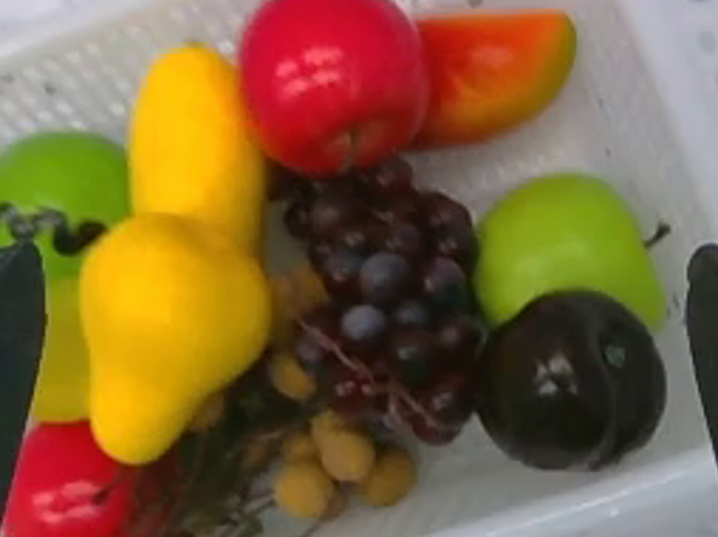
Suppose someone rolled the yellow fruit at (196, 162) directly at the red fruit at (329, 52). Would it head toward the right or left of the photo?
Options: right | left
right

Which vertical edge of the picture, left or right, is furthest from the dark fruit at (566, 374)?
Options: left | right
left

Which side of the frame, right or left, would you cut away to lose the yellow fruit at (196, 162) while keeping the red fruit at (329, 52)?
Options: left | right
left

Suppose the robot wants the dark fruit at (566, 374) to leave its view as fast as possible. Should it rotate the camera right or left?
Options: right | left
left

